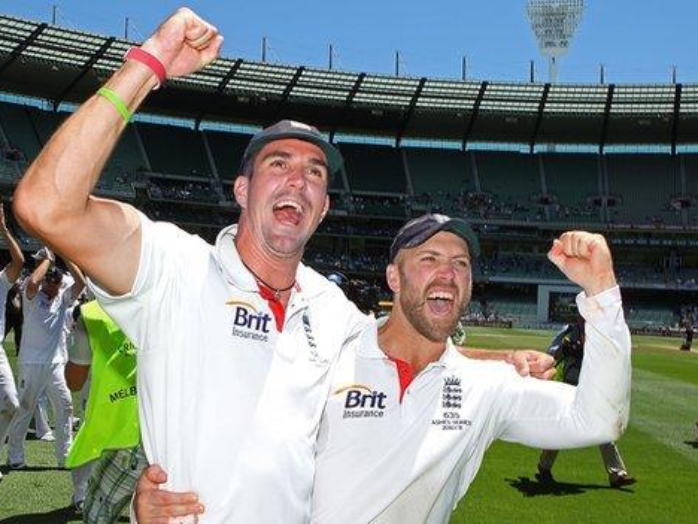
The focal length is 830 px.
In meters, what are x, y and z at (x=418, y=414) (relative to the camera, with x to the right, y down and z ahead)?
(0.27, 0.59, 3.25)

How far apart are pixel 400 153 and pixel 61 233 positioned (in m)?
74.2

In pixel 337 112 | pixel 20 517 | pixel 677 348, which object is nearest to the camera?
pixel 20 517

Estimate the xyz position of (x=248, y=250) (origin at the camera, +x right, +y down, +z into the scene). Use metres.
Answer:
(-0.35, -0.04, 2.83)

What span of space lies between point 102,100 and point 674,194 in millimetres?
75263

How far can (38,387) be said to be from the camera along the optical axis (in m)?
10.2

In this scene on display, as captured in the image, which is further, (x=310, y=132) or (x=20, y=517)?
(x=20, y=517)

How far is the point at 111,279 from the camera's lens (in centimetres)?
239

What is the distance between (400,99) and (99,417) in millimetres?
59689

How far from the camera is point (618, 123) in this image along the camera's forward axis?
6544 centimetres

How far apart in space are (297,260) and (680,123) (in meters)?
67.8

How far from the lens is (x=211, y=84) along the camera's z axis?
59635 mm

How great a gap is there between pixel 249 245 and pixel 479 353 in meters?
1.72

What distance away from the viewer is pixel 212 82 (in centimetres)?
5945

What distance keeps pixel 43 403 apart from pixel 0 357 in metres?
3.77

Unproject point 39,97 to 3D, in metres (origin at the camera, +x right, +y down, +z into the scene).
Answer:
(-24.34, -12.92, 64.23)

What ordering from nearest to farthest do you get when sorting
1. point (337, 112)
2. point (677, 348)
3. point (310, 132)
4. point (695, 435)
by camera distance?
point (310, 132) → point (695, 435) → point (677, 348) → point (337, 112)

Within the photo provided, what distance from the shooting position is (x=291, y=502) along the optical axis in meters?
2.60

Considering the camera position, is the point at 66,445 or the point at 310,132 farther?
the point at 66,445

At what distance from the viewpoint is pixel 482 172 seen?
245ft

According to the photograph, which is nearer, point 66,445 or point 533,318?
point 66,445

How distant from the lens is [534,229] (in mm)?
72839

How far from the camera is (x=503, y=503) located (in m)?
10.1
